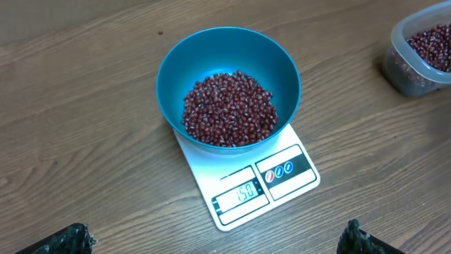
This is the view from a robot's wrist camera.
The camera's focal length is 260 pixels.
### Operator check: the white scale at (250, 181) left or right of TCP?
right

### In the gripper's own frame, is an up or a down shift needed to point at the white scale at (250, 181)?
down

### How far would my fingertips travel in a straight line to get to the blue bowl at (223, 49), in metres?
0.310 m

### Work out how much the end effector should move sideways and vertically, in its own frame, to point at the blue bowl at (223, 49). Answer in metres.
right 0.006 m, up 0.033 m

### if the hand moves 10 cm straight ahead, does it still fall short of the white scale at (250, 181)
yes

